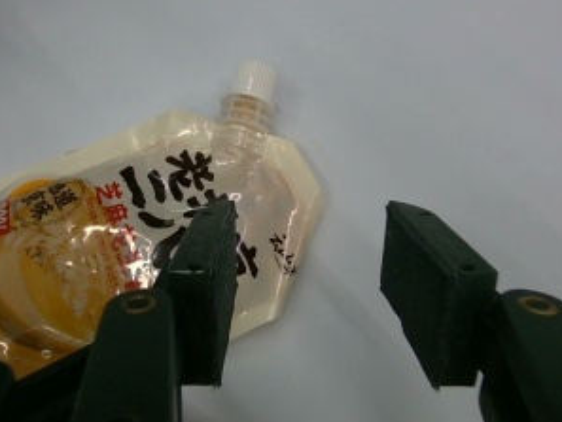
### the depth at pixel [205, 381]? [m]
Somewhere near 0.078 m.

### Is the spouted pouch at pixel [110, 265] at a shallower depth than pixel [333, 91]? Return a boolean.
True

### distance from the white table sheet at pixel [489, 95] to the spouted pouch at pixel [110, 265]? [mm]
About 171 mm, straight-line.

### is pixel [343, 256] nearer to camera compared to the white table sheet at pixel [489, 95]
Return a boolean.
True

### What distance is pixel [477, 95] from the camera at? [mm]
183 mm.

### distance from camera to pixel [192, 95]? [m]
0.181 m, roughly.

